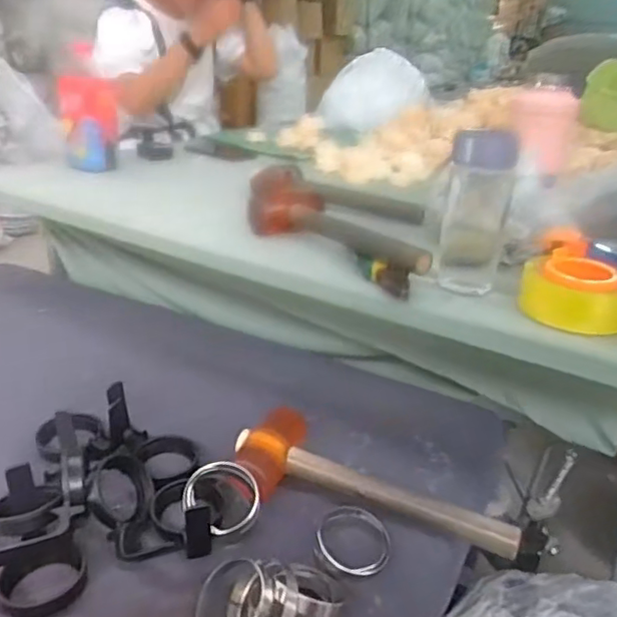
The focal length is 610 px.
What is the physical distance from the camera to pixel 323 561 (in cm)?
55.3

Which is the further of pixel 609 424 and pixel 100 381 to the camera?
pixel 100 381

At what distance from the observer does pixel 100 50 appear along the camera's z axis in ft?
4.740

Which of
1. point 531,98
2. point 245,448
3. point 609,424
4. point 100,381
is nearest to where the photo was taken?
point 245,448

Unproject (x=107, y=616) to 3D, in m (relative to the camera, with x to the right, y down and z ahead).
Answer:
(-0.168, 0.258, 0.510)

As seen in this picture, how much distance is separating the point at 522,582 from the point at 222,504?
1.249ft

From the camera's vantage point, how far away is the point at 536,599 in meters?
0.698

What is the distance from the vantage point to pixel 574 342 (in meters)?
0.597

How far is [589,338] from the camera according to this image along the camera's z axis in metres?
0.582

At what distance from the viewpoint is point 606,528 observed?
1.324 m

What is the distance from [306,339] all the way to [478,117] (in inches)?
30.28

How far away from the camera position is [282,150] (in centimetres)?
133.7

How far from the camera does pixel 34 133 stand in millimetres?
2414

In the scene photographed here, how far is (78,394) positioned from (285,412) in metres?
0.272

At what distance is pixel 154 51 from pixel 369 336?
922 millimetres

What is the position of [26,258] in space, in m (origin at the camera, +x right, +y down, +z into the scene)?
(-1.090, -0.192, 2.351)

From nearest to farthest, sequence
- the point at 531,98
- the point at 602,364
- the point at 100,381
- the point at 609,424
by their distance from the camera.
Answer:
the point at 602,364 → the point at 609,424 → the point at 100,381 → the point at 531,98

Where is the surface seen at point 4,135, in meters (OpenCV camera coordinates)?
(-1.196, -0.680, 2.393)

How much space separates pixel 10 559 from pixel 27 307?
539 mm

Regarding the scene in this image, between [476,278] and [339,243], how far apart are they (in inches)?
6.90

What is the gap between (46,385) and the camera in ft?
2.600

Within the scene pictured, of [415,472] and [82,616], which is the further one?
[415,472]

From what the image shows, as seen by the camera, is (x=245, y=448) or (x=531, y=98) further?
(x=531, y=98)
